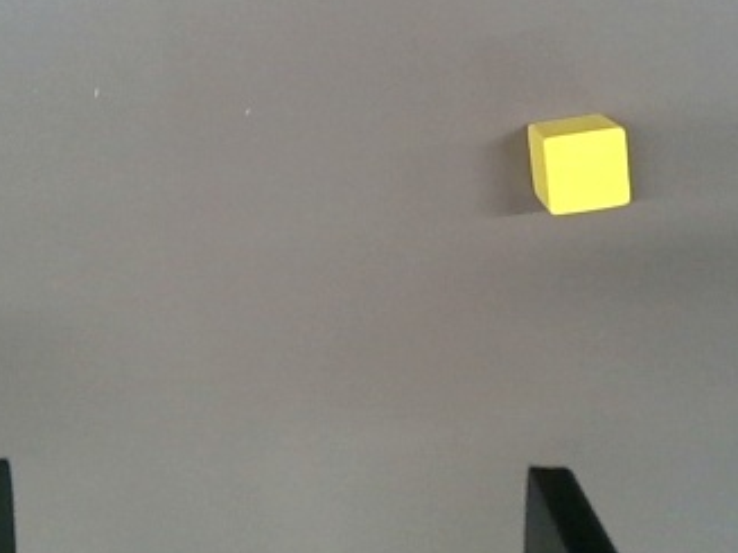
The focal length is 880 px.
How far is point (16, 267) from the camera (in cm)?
59.7
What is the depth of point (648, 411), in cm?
61.6
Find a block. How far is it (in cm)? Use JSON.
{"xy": [578, 165], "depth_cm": 52.8}
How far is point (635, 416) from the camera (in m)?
0.617
